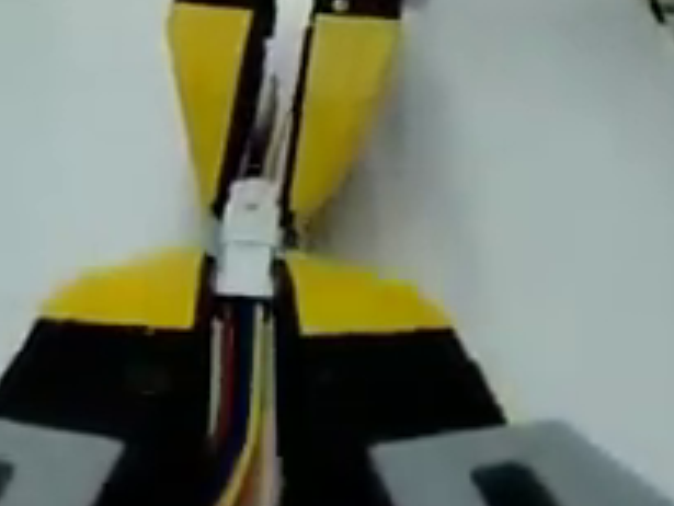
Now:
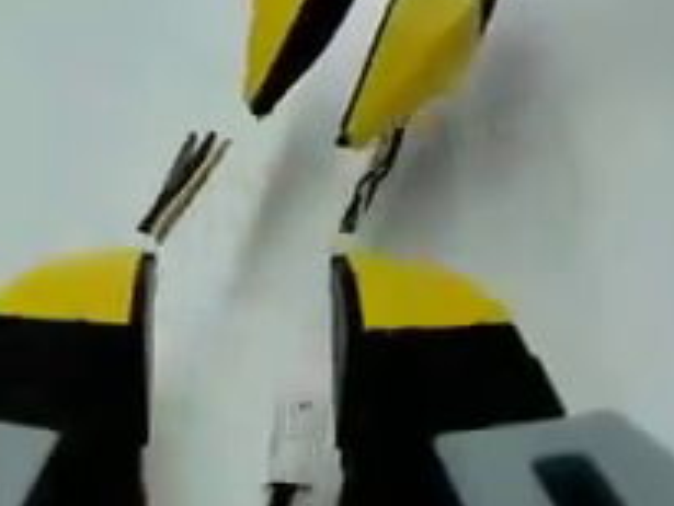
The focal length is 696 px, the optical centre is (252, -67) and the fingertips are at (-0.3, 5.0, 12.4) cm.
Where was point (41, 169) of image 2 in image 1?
out of view
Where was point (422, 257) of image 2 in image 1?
[360, 260]
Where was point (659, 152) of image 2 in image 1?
[581, 139]
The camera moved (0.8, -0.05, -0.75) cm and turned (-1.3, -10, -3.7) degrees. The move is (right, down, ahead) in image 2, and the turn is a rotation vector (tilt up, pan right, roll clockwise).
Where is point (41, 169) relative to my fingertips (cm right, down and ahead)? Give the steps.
Match in image 1: out of view, so can't triangulate
Estimated depth: about 23.0 cm
Right of the camera: about -7.5 cm
Down from the camera: about 8.4 cm
Offset = (right, down, depth) - fingertips = (-7.5, 8.4, 23.0) - (-0.3, 5.0, 12.4) = (-7.2, 3.4, 10.6) cm
Between the fingers? no
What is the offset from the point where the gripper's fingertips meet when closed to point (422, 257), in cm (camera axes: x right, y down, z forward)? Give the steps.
Match in image 1: (360, 260)
Lens distortion: too large to triangulate
Estimated depth: about 18.9 cm
Right of the camera: about 5.1 cm
Down from the camera: about 9.8 cm
Offset = (right, down, depth) - fingertips = (5.1, 9.8, 18.9) - (-0.3, 5.0, 12.4) = (5.4, 4.8, 6.5) cm
Between the fingers? no
